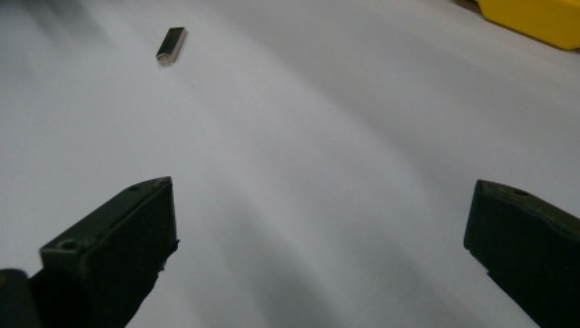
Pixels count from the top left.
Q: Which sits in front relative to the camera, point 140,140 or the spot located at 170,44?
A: point 140,140
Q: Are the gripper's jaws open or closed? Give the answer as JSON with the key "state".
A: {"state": "open"}
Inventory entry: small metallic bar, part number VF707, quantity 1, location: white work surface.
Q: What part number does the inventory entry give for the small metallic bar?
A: The part number is VF707.
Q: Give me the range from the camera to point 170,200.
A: around 8.0 cm
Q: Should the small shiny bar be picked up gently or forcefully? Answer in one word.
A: Gently
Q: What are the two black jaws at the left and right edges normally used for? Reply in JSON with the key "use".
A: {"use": "gripping and holding objects"}
